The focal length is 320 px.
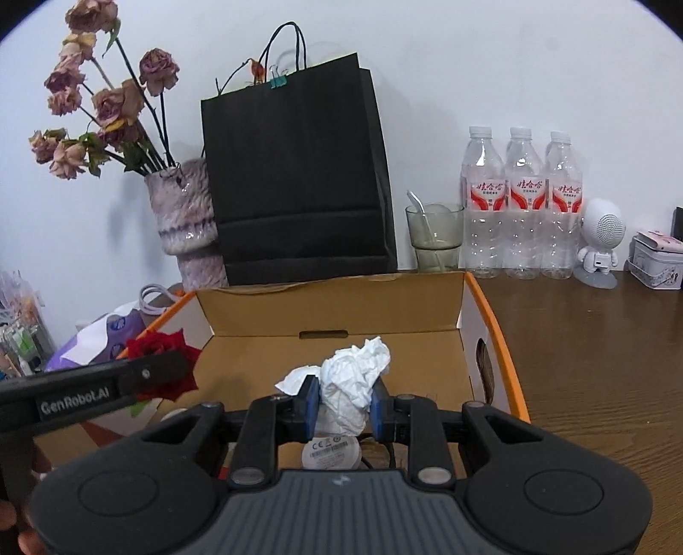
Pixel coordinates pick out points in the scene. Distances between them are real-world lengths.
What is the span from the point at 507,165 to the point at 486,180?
0.045 metres

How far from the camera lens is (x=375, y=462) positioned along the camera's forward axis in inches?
8.19

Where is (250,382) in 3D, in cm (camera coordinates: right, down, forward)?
(-9.5, 7.7, 31.1)

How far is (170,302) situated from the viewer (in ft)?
1.779

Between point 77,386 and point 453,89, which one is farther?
point 453,89

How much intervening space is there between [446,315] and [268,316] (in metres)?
0.202

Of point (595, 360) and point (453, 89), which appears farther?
point (453, 89)

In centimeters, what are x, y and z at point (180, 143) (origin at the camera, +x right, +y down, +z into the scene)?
(-31.6, -32.2, 50.1)

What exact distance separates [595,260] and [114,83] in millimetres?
1014

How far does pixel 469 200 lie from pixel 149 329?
0.429m

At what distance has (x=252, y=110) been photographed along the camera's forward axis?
1.177ft

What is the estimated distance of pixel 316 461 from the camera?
18.8 cm

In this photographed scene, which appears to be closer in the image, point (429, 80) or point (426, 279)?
point (426, 279)

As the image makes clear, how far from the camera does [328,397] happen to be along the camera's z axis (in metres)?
0.132

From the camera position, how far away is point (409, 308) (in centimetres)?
33.1

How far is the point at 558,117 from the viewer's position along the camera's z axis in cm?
33.1

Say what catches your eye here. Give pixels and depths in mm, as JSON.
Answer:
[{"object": "crumpled white tissue wad", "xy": [354, 380], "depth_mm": 133}, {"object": "black paper bag", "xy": [295, 171], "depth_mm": 382}]

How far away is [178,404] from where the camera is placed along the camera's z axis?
0.287 m
